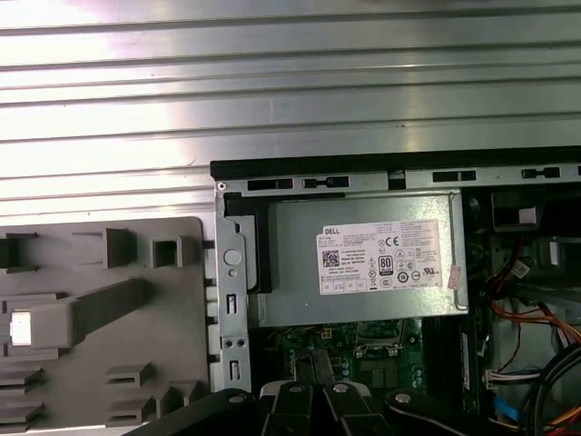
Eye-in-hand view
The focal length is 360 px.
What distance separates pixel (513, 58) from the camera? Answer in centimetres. approximately 39.6 centimetres
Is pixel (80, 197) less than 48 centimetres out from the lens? yes
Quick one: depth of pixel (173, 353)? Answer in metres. approximately 0.369 metres
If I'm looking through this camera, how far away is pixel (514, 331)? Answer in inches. approximately 14.4 inches
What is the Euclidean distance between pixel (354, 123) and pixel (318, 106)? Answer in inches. approximately 1.7 inches
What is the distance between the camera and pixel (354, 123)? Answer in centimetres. approximately 38.9 centimetres
